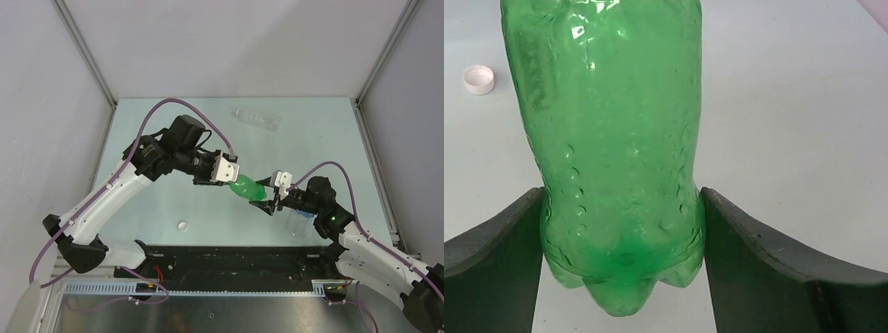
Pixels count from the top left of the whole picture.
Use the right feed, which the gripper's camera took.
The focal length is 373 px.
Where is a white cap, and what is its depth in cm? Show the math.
Position in the image: (478, 79)
Opposite edges: (463, 80), (494, 80)
Size in pixels = 494 − 463 = 31 px
True size ≈ 3.4 cm
Depth = focal length × true size ÷ size in pixels = 373 × 3.4 ÷ 31 = 40.9 cm
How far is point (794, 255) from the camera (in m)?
0.08
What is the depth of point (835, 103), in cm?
49.0
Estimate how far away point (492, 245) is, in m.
0.09
